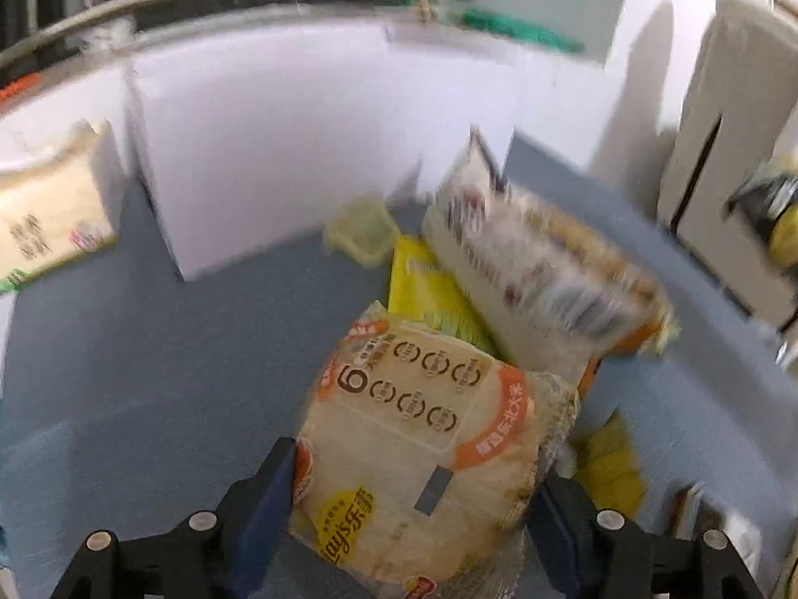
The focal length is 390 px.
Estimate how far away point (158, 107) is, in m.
0.124
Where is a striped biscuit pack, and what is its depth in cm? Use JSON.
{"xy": [548, 278], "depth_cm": 15.1}
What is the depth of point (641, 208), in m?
1.094
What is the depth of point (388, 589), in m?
0.091
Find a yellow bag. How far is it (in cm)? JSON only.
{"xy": [428, 297], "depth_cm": 19.8}
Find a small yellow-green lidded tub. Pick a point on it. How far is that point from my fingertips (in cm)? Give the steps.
Where the fingertips would meet: pixel (406, 444), depth ≈ 13.1 cm
Small yellow-green lidded tub: pixel (362, 228), depth ≈ 22.3 cm
Ahead = object depth - fingertip depth = 22.3 - 13.1 = 9.2 cm
Right of the fingertips ≈ -2.6 cm
Down from the fingertips ≈ -10.3 cm
Distance = sqrt(ahead^2 + right^2 + down^2) = sqrt(9.2^2 + (-2.6)^2 + (-10.3)^2) = 14.1 cm
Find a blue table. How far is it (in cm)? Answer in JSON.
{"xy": [133, 385], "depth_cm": 15.8}
